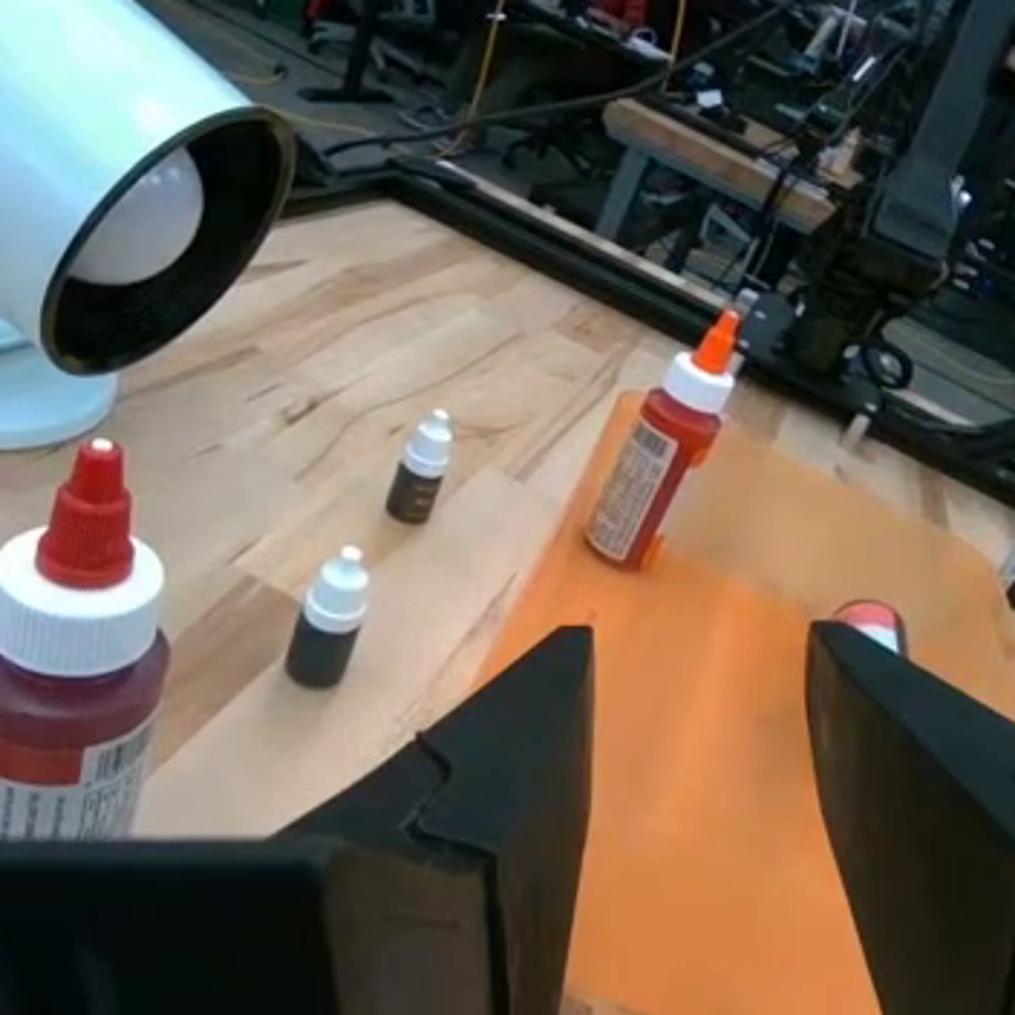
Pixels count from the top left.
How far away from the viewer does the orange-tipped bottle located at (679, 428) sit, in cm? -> 38.9 cm
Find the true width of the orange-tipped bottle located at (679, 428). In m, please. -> 0.031 m
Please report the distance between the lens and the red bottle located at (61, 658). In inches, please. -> 6.3 in
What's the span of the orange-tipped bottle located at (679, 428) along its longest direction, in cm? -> 12.2 cm
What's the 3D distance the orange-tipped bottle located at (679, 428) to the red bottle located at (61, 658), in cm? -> 26.5 cm
